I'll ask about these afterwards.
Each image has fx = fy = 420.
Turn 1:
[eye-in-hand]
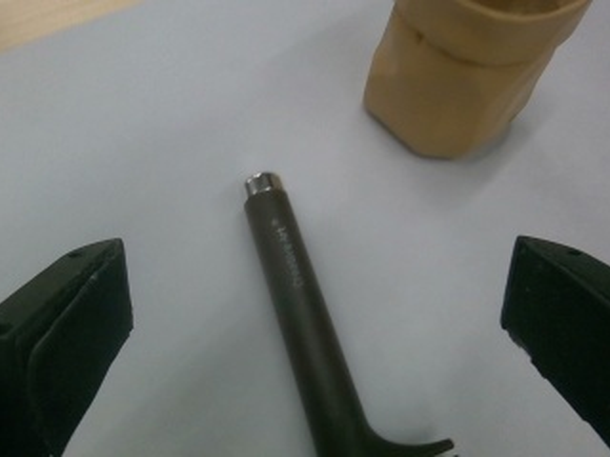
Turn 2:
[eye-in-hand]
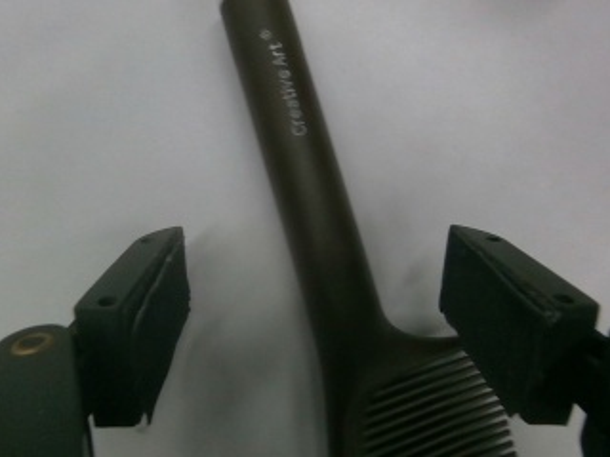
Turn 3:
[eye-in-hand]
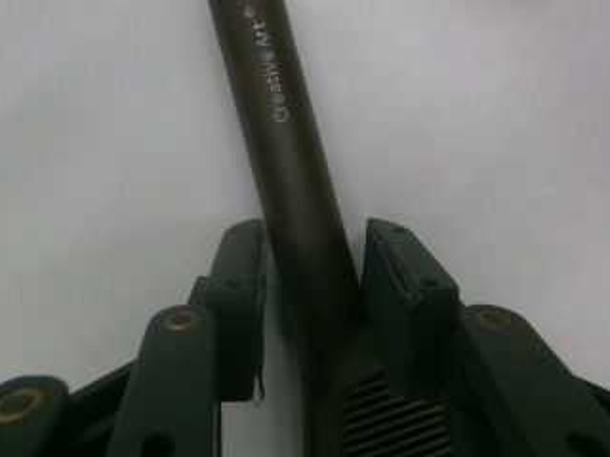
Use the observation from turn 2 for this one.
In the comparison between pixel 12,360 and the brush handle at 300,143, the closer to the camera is pixel 12,360.
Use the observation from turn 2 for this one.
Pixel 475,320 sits 8.5 cm from the camera.
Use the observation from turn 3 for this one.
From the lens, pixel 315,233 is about 8.5 cm away.
